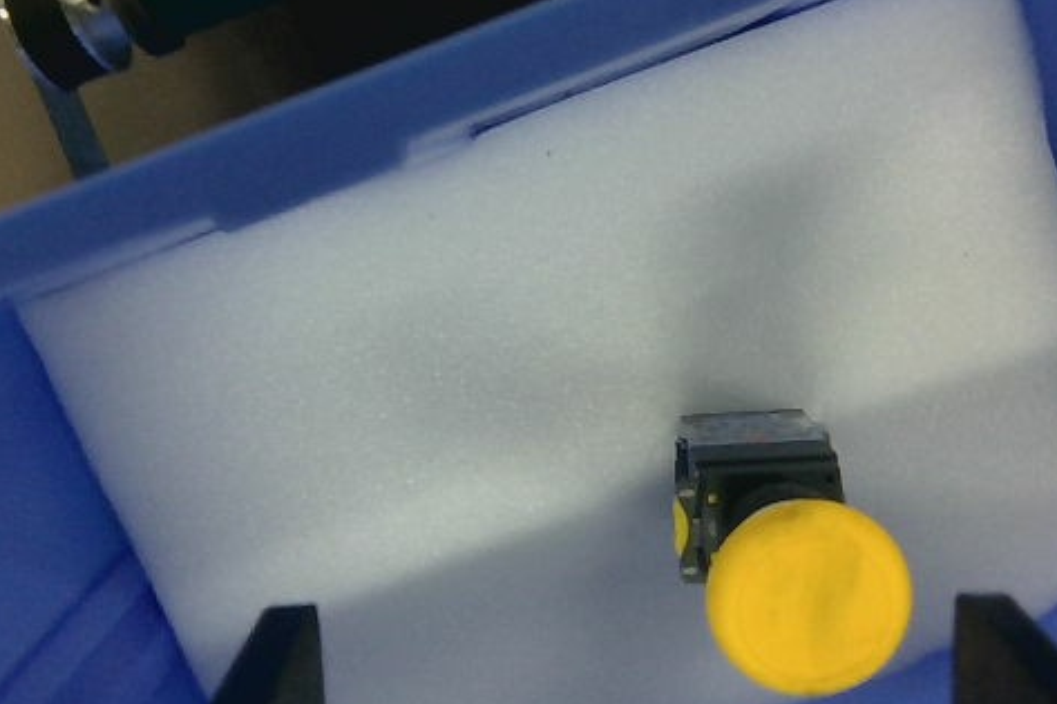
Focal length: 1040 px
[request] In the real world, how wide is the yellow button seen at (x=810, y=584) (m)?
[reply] roughly 0.038 m
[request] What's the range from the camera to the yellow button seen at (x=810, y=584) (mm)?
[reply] Close to 193 mm.
